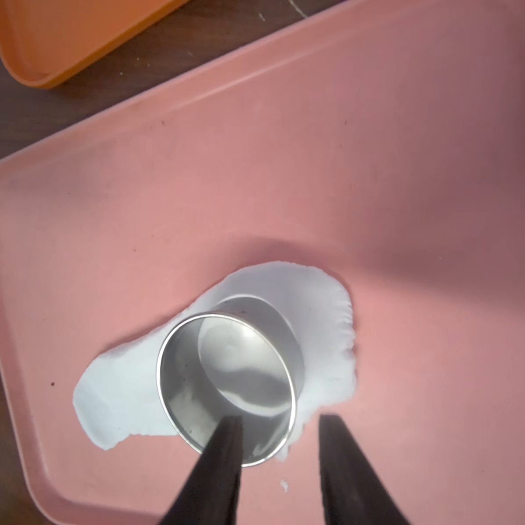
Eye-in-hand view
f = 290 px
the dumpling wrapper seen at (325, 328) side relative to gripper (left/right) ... right
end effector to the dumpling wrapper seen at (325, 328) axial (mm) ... 71
